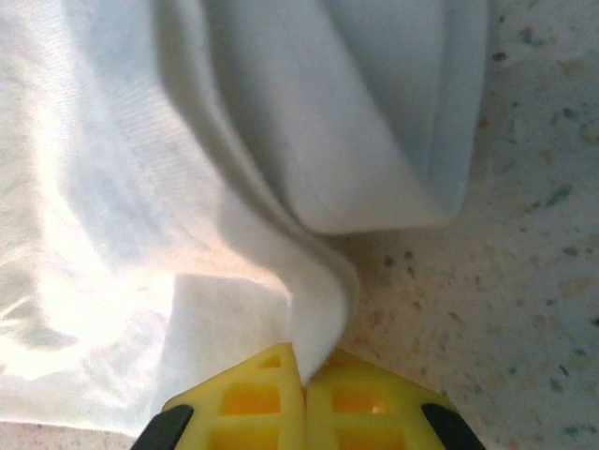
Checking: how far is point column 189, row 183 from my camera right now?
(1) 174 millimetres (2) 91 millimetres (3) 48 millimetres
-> 2
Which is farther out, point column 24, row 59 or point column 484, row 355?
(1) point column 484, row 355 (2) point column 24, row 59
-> 2
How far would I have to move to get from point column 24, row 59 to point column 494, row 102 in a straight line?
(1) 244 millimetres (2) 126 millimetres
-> 2
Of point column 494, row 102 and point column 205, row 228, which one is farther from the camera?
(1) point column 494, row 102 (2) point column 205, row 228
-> 2
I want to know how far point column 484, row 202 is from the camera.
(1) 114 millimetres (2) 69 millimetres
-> 2
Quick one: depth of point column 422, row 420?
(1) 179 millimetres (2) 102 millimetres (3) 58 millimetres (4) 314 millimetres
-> 3
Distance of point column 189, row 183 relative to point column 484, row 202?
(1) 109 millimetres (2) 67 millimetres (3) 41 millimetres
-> 2
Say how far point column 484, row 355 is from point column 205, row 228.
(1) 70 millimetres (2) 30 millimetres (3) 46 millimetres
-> 1
